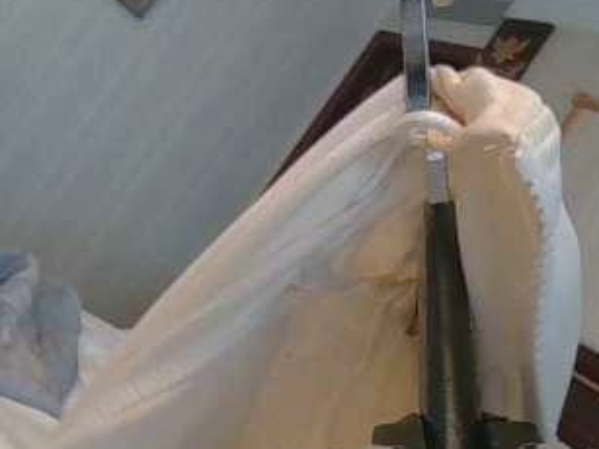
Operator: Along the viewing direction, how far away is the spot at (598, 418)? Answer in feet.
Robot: Roughly 6.5 feet.
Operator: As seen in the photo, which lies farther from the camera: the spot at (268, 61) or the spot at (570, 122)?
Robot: The spot at (268, 61).
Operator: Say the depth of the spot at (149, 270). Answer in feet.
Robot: Roughly 12.6 feet.
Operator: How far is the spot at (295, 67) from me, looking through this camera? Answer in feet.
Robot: Roughly 12.7 feet.
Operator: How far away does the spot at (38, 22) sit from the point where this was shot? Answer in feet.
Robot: Roughly 10.9 feet.
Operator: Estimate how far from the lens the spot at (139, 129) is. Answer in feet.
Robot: Roughly 11.9 feet.
